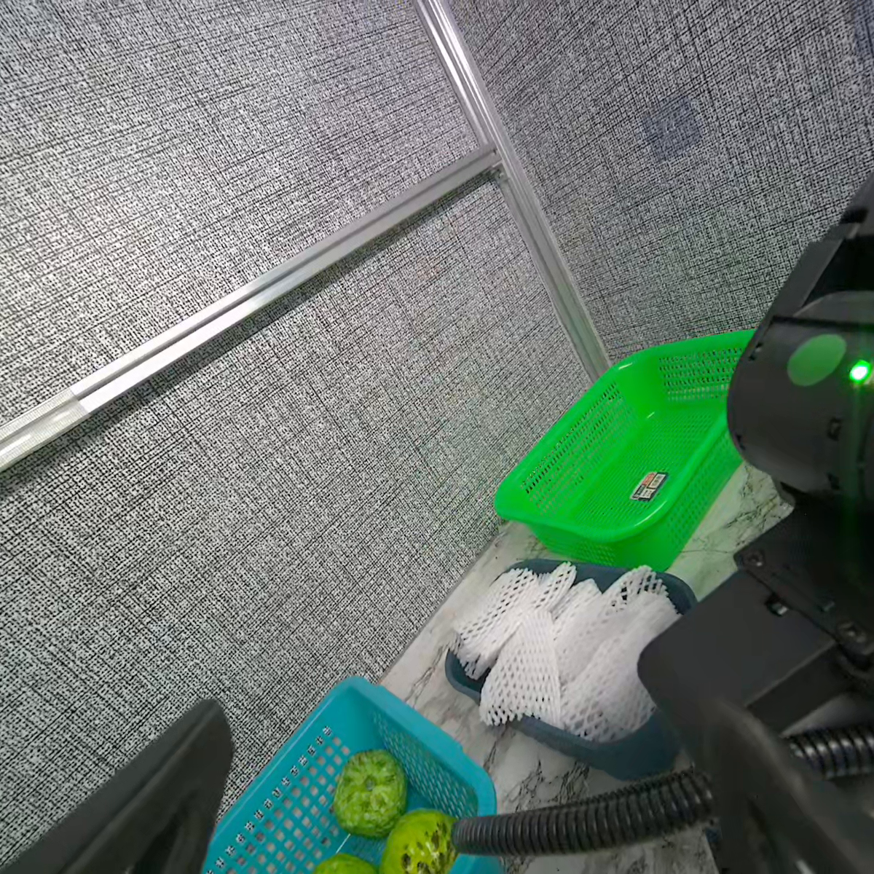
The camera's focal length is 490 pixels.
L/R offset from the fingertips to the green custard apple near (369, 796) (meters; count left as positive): 0.076
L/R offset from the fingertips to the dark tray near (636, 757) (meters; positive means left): -0.130
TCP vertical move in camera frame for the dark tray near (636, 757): down
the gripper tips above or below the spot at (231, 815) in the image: above
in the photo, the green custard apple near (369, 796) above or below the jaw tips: below
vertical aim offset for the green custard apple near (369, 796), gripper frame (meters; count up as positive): -0.365
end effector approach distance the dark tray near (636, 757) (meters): 0.157
